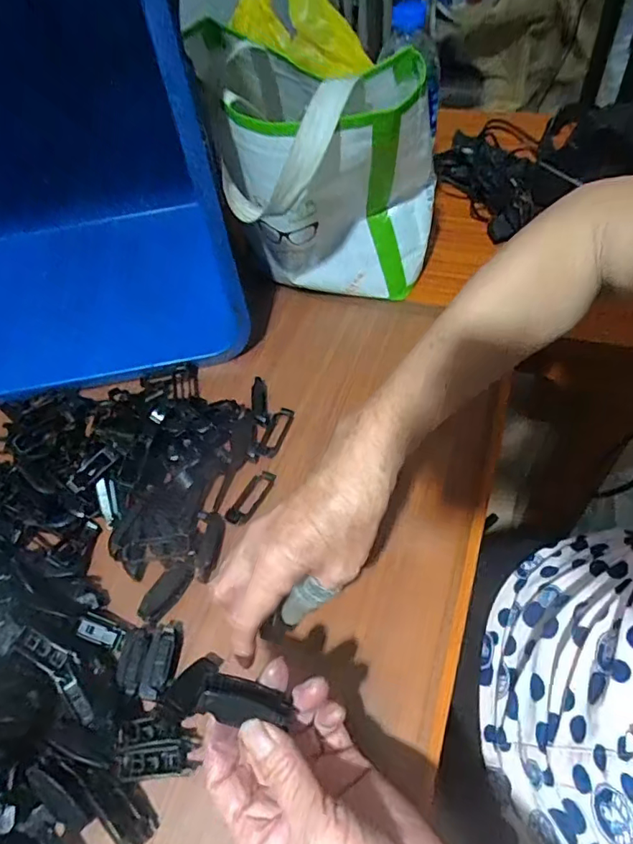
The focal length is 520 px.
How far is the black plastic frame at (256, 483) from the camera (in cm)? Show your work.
Edge pixels: (271, 472), (231, 524)
Real size ≈ 5.6 cm
Size in the image = √((271 − 231)² + (524 − 472)²) = 66 px
Distance = focal length × real size ÷ size in the image = 520 × 5.6 ÷ 66 = 44.1 cm
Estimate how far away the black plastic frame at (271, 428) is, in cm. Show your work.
Edge pixels: (287, 408), (263, 457)
Real size ≈ 5.0 cm
Size in the image = √((287 − 263)² + (457 − 408)²) = 55 px
Distance = focal length × real size ÷ size in the image = 520 × 5.0 ÷ 55 = 47.3 cm
